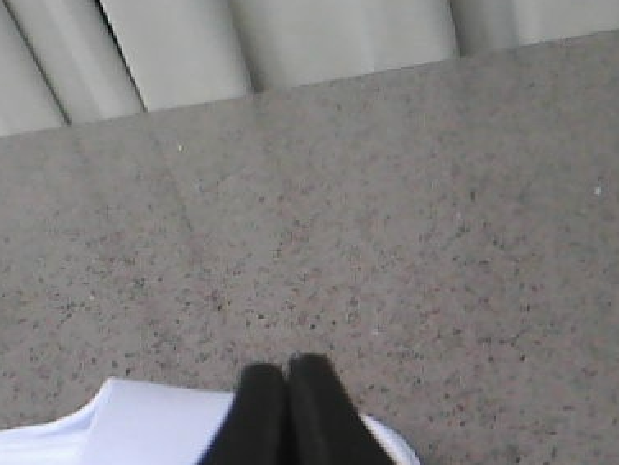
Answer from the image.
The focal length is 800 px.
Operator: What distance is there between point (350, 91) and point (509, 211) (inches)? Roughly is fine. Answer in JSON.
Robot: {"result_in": 8}
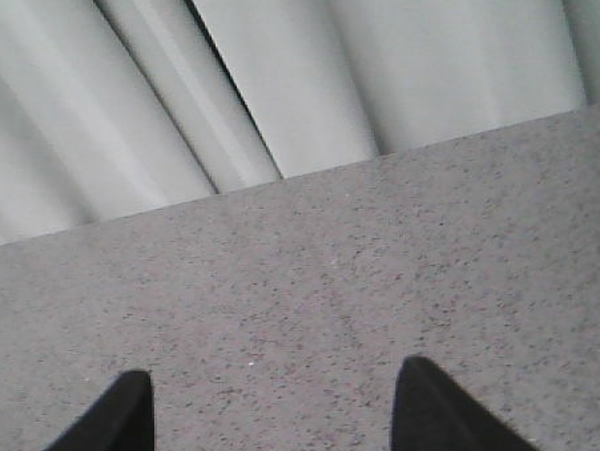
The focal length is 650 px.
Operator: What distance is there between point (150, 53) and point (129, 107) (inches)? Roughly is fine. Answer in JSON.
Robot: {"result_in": 2}
